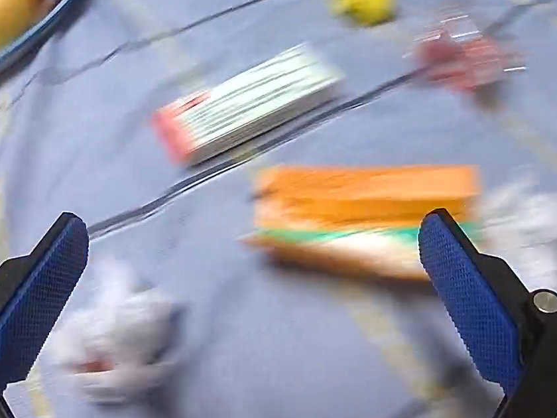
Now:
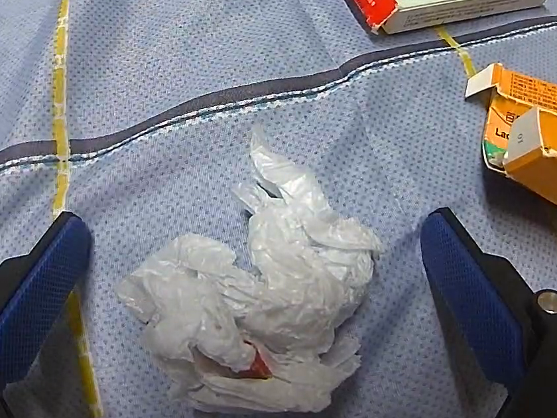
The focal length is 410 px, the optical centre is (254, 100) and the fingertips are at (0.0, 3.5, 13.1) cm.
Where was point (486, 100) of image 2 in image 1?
[271, 194]
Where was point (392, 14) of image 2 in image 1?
[194, 151]
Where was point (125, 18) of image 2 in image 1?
[35, 183]
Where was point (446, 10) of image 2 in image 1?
[238, 134]
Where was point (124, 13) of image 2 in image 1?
[34, 180]
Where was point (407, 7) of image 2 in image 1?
[203, 143]
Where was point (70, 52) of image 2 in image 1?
[4, 213]
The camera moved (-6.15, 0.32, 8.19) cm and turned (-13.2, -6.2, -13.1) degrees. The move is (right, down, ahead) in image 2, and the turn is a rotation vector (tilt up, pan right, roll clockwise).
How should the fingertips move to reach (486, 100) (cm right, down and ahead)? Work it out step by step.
Match in image 1: (271, 194)
Lens distortion: too large to triangulate
Depth by eye: about 13.9 cm
Right of the camera: about 8.9 cm
Down from the camera: about 0.0 cm
Offset = (right, down, depth) - fingertips = (8.9, 0.0, 13.9) - (0.0, 3.5, 13.1) = (8.9, -3.5, 0.8) cm
Is that point where the fingertips would close? no
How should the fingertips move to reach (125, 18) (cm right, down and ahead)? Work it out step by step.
Match in image 1: (35, 183)
Lens distortion: too large to triangulate
Depth by eye: about 16.4 cm
Right of the camera: about -5.4 cm
Down from the camera: about -3.4 cm
Offset = (right, down, depth) - fingertips = (-5.4, -3.4, 16.4) - (0.0, 3.5, 13.1) = (-5.4, -6.9, 3.3) cm
Is that point where the fingertips would close? no
